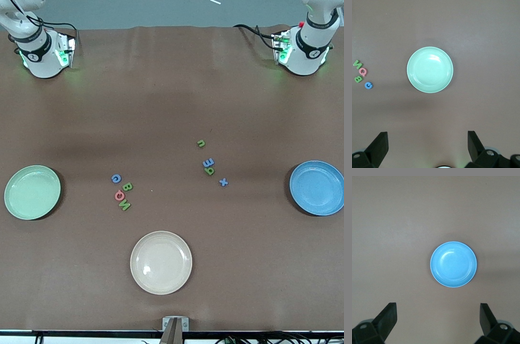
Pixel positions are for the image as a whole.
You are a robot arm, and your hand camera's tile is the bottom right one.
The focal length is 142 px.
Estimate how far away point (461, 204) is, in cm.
60.5
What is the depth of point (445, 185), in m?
0.599
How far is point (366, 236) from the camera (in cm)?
62.9
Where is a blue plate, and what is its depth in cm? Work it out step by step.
Pixel: (453, 265)
Edges: (430, 264), (476, 264)
Apparent size = 476 - 430 = 46 px
Real size ≈ 20.0 cm
Depth = focal length * real size / apparent size = 142 * 20.0 / 46 = 61.7 cm
